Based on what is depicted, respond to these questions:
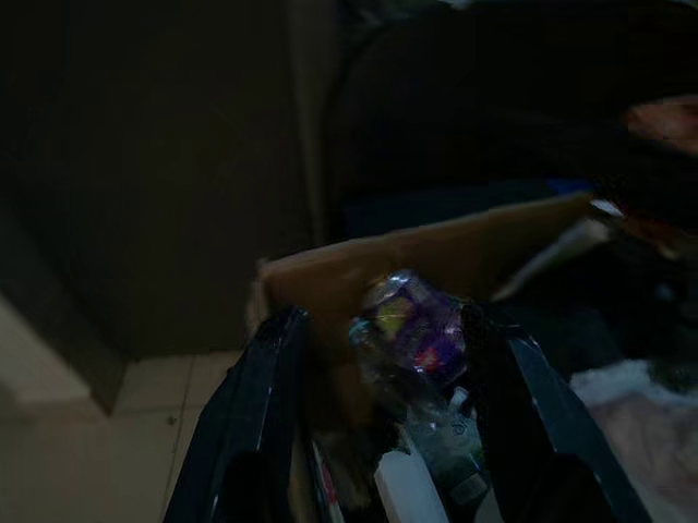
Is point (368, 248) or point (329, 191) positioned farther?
point (329, 191)

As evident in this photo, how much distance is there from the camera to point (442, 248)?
0.37 meters

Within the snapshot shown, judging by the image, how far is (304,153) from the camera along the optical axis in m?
0.63

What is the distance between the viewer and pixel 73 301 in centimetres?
82.8

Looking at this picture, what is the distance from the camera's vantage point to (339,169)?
1.415 ft

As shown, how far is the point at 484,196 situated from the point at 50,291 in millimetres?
767

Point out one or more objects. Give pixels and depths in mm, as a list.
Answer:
- purple wrapper (420, 327): 350 mm

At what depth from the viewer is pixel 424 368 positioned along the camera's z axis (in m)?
0.33

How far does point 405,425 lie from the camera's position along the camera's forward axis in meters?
0.31

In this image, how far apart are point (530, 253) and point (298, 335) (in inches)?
13.54

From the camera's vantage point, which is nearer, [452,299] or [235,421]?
[235,421]

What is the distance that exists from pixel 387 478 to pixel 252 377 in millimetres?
227

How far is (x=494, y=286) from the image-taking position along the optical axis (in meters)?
0.42

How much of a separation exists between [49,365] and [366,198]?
0.70m

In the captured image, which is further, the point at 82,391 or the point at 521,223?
the point at 82,391

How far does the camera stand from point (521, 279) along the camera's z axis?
0.41m

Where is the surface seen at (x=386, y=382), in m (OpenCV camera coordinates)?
(0.024, 0.091, 0.334)

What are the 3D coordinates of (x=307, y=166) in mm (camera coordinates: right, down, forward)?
(-69, -137, 647)
